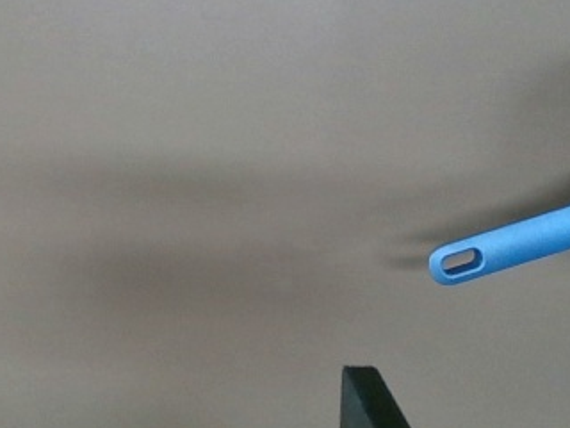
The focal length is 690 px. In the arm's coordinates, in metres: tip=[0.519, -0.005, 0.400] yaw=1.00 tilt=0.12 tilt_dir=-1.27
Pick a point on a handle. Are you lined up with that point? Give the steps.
Handle: pixel (537, 239)
Where the gripper would land: (209, 105)
Offset right in the picture ≈ 0.224 m
Offset up in the picture ≈ -0.076 m
Picture right, in the arm's axes = (cos(yaw), sin(yaw)) = (cos(1.00), sin(1.00)) = (0.540, 0.841)
Picture up, in the arm's axes = (-sin(yaw), cos(yaw)) = (-0.841, 0.540)
Move = offset right × picture right + offset up × picture up = 0.224 × (0.540, 0.841) + (-0.076) × (-0.841, 0.540) = (0.185, 0.147) m
Target = tip + move = (0.519, -0.005) + (0.185, 0.147) = (0.704, 0.142) m
Distance to move = √(0.185² + 0.147²) = 0.236 m
Lined up (within 0.02 m)? 0.236 ≥ 0.02, so no
